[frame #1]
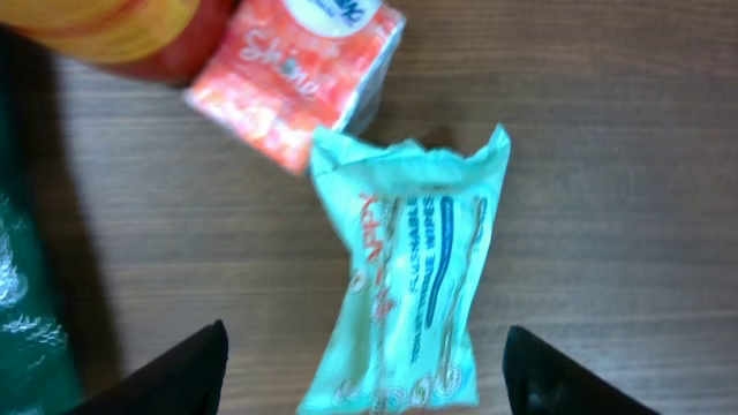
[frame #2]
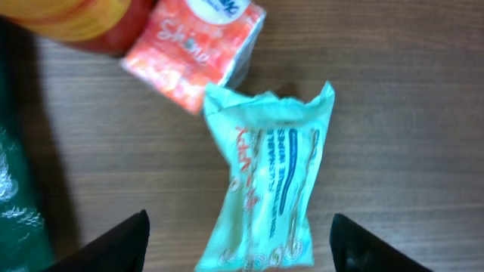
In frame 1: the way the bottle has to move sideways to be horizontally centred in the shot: right.
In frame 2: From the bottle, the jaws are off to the right as seen in the photo.
